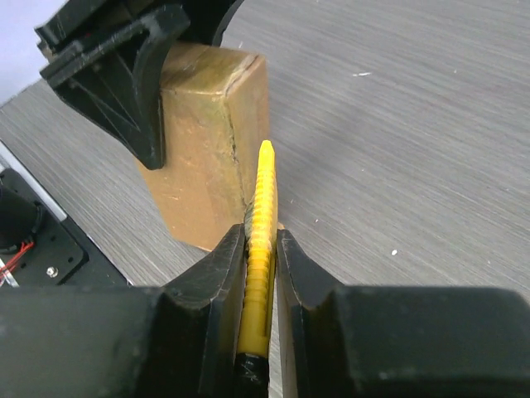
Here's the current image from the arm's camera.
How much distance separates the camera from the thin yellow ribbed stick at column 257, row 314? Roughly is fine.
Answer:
10 cm
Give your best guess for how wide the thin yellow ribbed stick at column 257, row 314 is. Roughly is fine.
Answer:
1 cm
